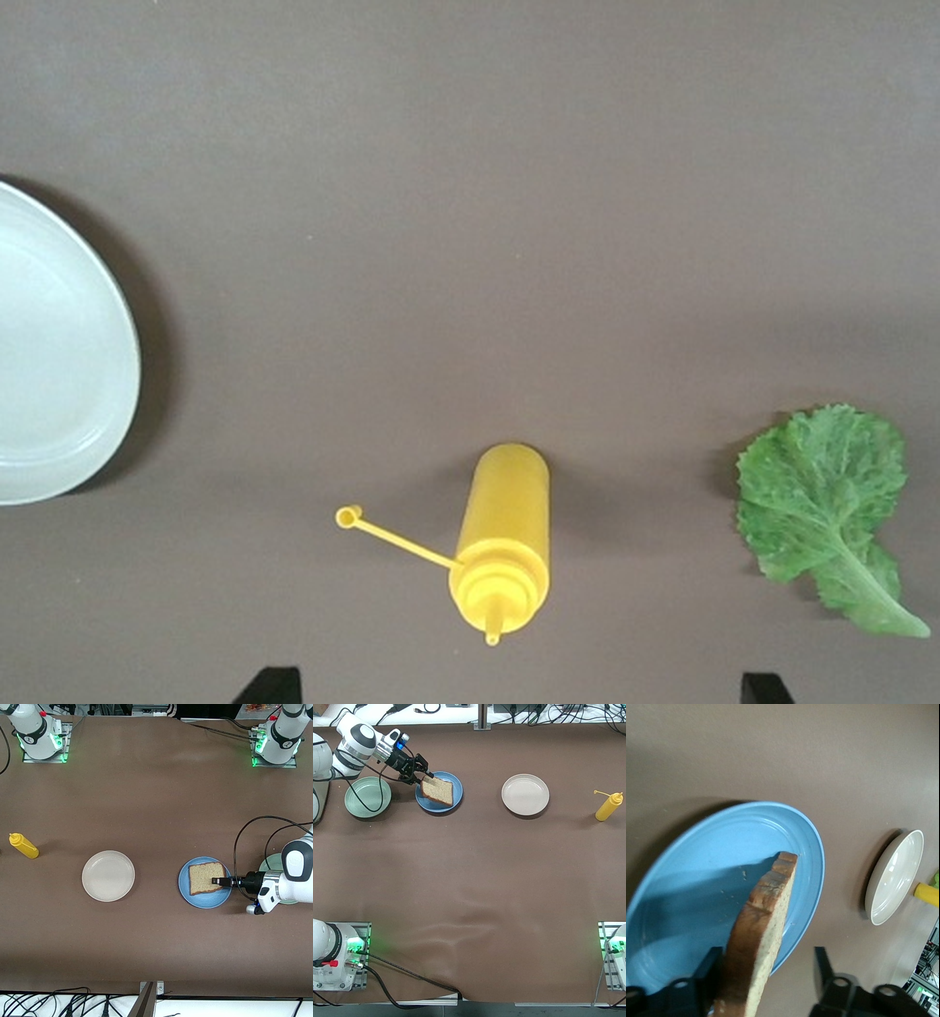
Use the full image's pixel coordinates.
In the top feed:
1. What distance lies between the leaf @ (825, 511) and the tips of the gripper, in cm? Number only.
34.9
